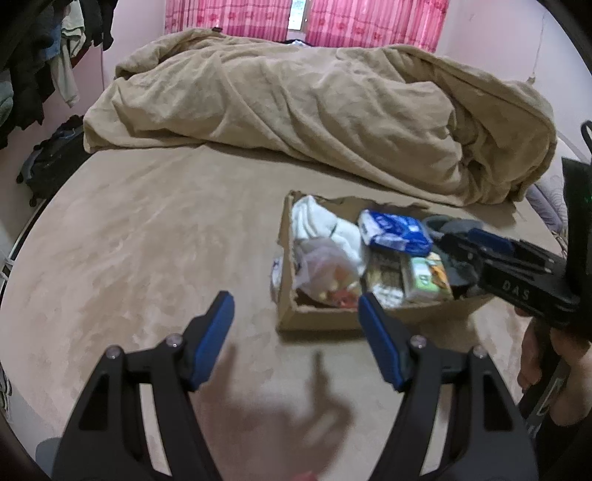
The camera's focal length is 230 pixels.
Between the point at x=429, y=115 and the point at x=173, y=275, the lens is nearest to the point at x=173, y=275.
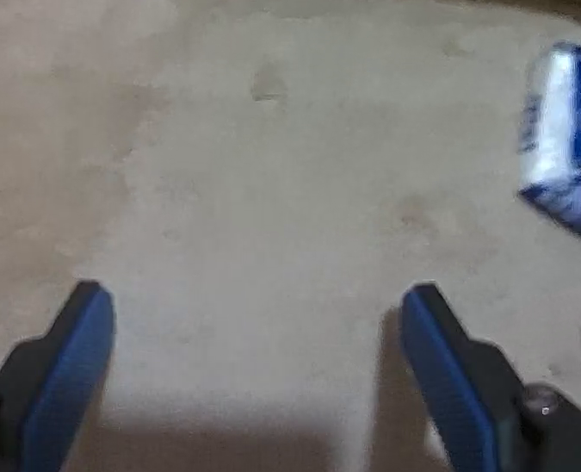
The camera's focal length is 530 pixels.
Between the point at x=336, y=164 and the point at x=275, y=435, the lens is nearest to the point at x=275, y=435.
